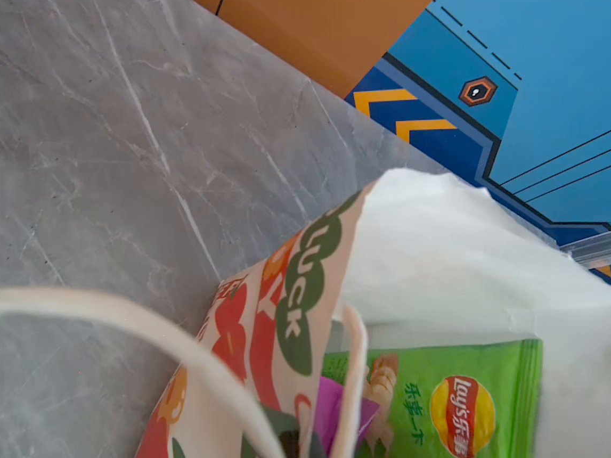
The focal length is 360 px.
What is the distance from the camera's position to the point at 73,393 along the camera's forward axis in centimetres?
26.2

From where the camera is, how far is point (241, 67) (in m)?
0.446

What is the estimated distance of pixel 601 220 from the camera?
2.236 ft

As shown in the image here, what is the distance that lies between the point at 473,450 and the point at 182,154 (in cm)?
33.6

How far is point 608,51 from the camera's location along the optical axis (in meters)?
0.431

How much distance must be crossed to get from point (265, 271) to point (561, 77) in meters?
0.503

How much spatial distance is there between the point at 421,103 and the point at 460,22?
4.58 inches

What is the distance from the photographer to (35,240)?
0.281m

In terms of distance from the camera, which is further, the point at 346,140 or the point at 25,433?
the point at 346,140

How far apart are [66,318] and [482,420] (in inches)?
11.64

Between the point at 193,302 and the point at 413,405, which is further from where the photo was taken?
the point at 193,302

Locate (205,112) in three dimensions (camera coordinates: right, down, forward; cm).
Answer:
(-11.1, -12.0, 39.9)

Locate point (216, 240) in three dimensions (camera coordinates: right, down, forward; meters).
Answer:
(-0.090, 0.011, 0.359)

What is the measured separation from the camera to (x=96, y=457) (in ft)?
0.841

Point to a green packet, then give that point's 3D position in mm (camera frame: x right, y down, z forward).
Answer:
(438, 431), at (71, 103, 190)

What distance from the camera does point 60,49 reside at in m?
0.339

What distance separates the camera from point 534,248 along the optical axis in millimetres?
159

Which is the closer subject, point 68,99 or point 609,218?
point 68,99
